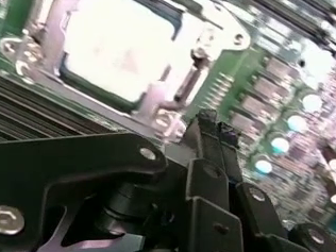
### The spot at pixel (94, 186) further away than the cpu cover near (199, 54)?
no

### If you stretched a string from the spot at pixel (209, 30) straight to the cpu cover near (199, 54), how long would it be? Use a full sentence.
The spot at pixel (209, 30) and the cpu cover near (199, 54) sit about 1.2 centimetres from each other.

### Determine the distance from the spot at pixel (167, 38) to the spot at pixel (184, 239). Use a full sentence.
The direct distance between the spot at pixel (167, 38) and the spot at pixel (184, 239) works out to 12.6 centimetres.

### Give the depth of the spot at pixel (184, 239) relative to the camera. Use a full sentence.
In camera coordinates, the spot at pixel (184, 239) has a depth of 8.4 centimetres.

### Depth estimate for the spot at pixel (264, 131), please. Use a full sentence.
The distance from the camera to the spot at pixel (264, 131) is 21.7 centimetres.

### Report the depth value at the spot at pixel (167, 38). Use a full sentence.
Along the camera's viewing axis, the spot at pixel (167, 38) is 19.4 centimetres out.

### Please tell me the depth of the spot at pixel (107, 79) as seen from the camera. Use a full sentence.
The distance from the camera to the spot at pixel (107, 79) is 20.3 centimetres.

